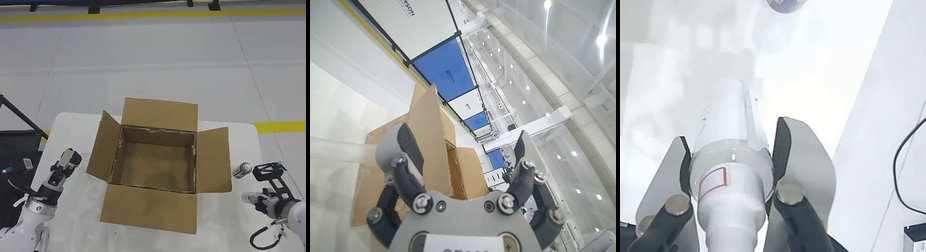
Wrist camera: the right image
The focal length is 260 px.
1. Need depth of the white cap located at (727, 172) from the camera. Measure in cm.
Roughly 9.4 cm from the viewpoint.
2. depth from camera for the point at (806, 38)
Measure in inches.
I'd estimate 12.3 in.
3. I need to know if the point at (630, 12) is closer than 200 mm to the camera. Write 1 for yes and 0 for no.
0
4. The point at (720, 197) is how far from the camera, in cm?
Its depth is about 8.6 cm.
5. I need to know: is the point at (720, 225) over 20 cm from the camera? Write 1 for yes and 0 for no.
0
